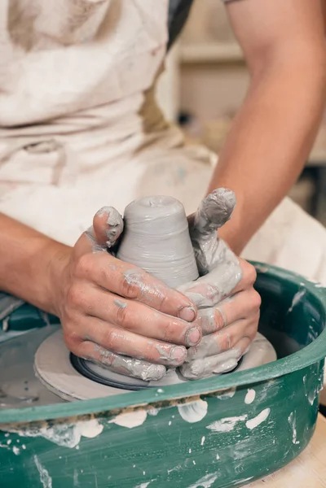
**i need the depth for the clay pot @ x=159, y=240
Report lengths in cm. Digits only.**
83.4

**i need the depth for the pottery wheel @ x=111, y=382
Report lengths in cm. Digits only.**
84.8

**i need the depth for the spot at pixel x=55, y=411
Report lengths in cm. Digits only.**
70.7

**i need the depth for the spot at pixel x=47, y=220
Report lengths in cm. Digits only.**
106.1

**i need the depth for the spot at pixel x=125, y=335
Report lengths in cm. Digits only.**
79.1

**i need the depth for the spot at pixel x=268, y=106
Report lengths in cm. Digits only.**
113.1

